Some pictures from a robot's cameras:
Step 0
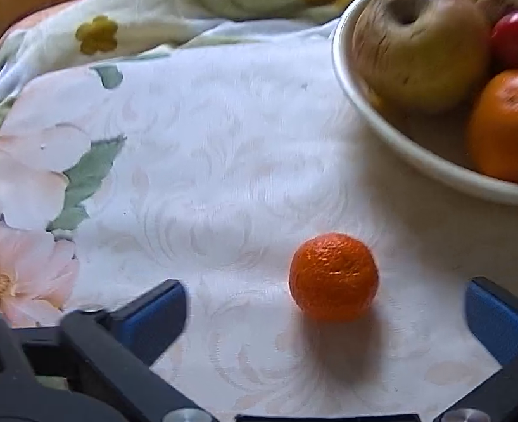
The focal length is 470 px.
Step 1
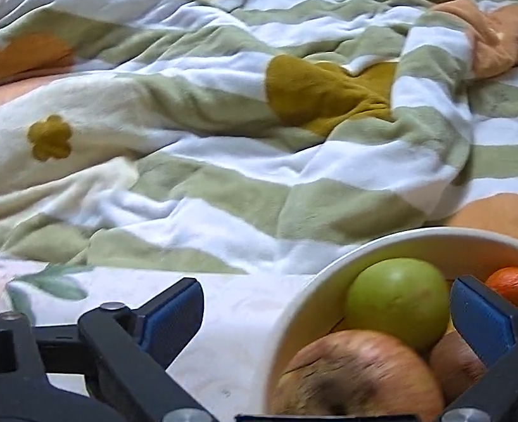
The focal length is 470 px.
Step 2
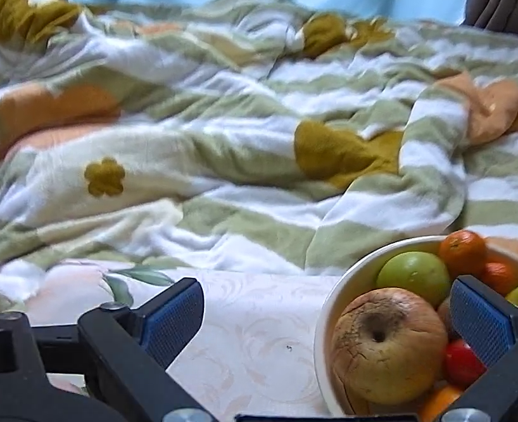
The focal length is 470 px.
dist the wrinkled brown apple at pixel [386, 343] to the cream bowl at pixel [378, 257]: 8.9 cm
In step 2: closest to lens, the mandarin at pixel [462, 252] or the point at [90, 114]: The mandarin at pixel [462, 252]
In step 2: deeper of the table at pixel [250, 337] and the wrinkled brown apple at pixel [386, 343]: The table
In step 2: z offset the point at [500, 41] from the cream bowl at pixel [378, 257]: 71.3 cm
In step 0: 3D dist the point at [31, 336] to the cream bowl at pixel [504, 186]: 16.8 cm
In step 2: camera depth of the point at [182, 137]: 70.7 cm
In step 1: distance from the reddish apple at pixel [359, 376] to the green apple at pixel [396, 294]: 5.2 cm
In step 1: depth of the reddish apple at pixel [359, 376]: 16.1 cm
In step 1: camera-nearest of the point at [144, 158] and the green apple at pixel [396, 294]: The green apple at pixel [396, 294]
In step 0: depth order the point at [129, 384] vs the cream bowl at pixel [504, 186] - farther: The cream bowl at pixel [504, 186]
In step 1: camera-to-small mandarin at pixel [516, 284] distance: 20.6 cm
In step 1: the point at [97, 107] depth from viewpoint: 57.4 cm
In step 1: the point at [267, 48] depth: 59.7 cm
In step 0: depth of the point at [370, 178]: 22.1 cm
